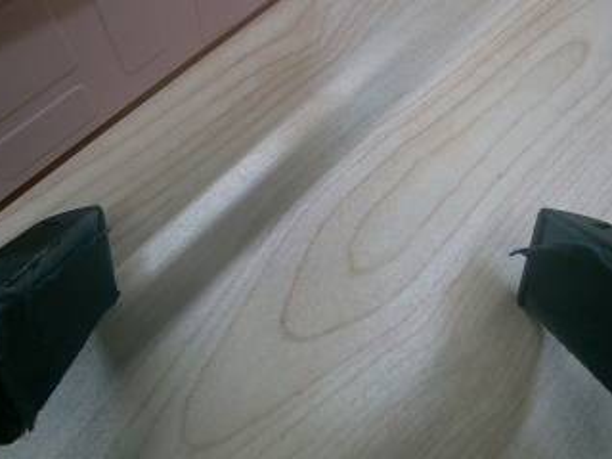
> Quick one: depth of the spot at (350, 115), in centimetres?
11.9 centimetres
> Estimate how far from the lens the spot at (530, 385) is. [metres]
0.094 metres
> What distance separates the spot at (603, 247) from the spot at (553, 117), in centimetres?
6.7 centimetres
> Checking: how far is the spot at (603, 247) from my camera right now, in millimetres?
70 millimetres
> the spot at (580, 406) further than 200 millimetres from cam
No
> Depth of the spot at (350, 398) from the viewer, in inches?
3.6 inches
